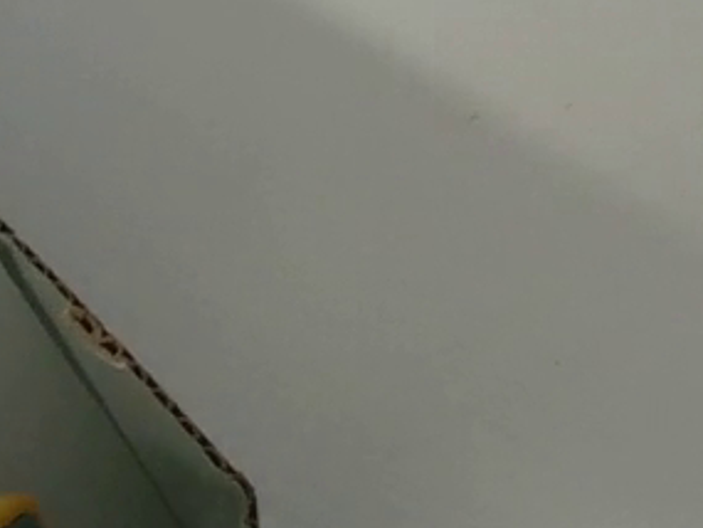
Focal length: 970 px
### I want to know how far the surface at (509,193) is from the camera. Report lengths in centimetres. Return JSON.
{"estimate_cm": 26.0}

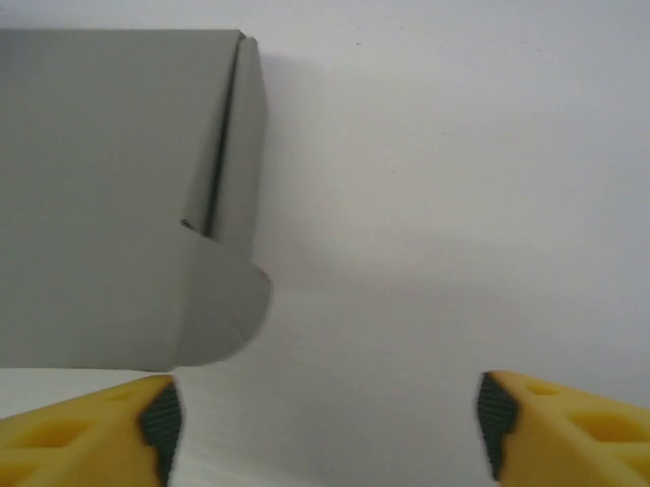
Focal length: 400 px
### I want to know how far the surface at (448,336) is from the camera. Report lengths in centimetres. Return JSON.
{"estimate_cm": 15.4}

